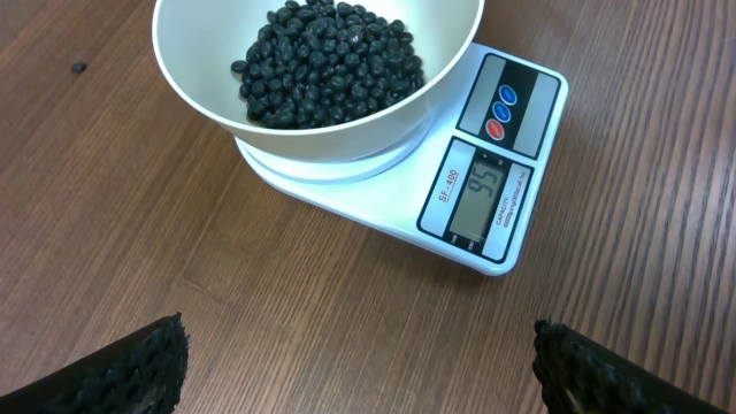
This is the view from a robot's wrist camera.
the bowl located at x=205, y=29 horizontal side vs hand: Left.
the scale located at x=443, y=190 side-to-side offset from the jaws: 1.8 inches to the right.
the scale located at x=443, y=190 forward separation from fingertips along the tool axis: 5.6 inches.
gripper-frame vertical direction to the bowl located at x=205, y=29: Up.
